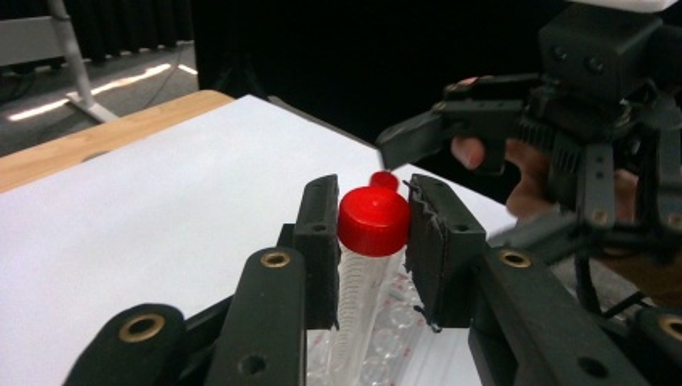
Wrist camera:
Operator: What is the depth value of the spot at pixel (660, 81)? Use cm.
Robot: Maybe 15.6cm.
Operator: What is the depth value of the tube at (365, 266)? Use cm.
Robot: Maybe 9.9cm.
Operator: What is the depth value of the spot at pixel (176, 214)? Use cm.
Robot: Maybe 36.0cm.
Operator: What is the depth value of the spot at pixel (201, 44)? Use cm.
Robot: Maybe 140.4cm.
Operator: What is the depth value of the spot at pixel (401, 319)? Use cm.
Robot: Maybe 30.5cm.
